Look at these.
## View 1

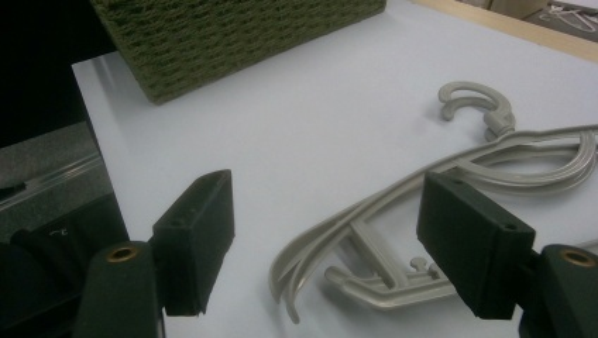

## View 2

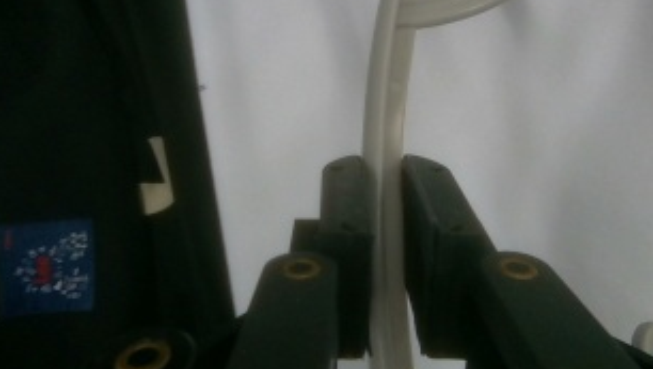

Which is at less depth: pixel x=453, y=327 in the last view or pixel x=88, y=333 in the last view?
Pixel x=453, y=327 in the last view sits closer.
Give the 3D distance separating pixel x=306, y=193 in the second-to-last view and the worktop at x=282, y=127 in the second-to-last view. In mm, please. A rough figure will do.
Best guess: 90 mm.
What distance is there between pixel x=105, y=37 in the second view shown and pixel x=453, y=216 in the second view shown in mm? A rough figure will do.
Best guess: 311 mm.
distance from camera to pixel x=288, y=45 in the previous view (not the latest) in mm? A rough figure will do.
Around 422 mm.
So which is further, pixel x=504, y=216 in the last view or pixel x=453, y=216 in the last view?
Pixel x=504, y=216 in the last view, by depth.
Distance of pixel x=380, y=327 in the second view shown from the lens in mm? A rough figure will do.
Depth: 88 mm.
